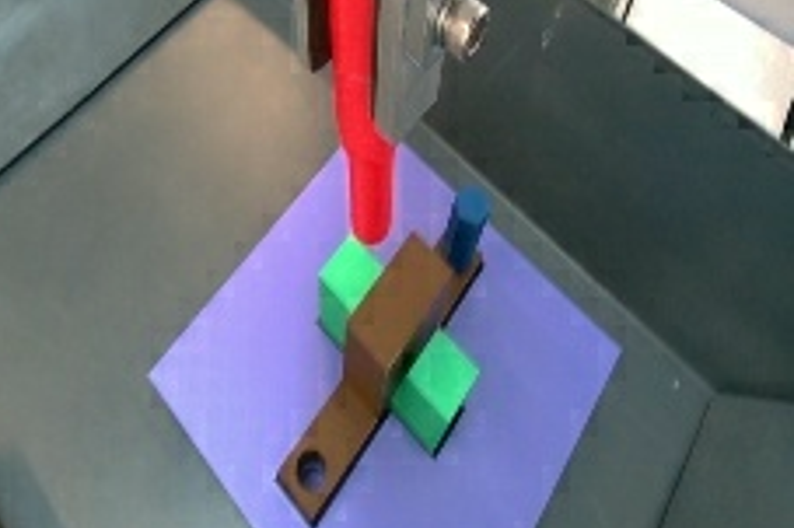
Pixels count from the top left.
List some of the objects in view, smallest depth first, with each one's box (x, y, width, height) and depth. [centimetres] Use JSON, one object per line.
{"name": "brown bracket", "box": [276, 234, 207, 294], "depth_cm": 30.4}
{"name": "green block", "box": [392, 329, 87, 126], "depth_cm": 30.8}
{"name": "green block", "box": [318, 238, 67, 112], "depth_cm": 33.4}
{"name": "blue peg", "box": [441, 189, 49, 84], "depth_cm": 34.1}

